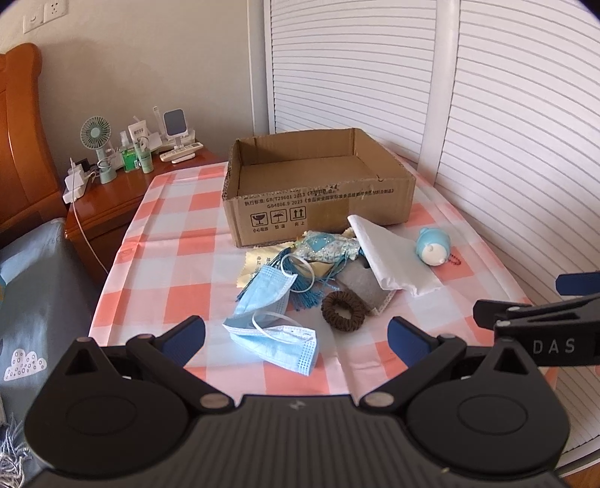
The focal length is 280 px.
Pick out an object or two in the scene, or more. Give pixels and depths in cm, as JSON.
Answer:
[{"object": "checked tablecloth", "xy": [176, 270], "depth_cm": 34.2}, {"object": "white folded cloth", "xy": [386, 255], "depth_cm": 29.0}, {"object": "open cardboard box", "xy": [319, 195], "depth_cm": 33.4}]

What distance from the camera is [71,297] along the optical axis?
0.478 meters

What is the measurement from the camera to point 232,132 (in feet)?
3.520

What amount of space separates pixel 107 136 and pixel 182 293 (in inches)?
26.22

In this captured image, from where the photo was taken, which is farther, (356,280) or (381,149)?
(381,149)

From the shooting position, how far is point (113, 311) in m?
0.288

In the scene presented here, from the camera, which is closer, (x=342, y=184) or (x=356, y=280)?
(x=356, y=280)

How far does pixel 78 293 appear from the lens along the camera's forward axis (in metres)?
0.526

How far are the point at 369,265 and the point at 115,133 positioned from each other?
98.3 centimetres

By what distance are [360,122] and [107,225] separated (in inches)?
28.18

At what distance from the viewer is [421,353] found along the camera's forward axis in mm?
96

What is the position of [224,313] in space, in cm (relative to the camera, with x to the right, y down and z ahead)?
(-7.8, 6.7, 29.4)

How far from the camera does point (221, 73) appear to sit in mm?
891

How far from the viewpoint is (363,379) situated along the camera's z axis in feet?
0.750

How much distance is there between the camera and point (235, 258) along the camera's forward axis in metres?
0.358

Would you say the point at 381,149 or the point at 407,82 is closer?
the point at 381,149

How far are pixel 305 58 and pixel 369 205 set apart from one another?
685mm

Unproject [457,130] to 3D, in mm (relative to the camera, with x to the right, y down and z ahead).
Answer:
(305, -228, 432)
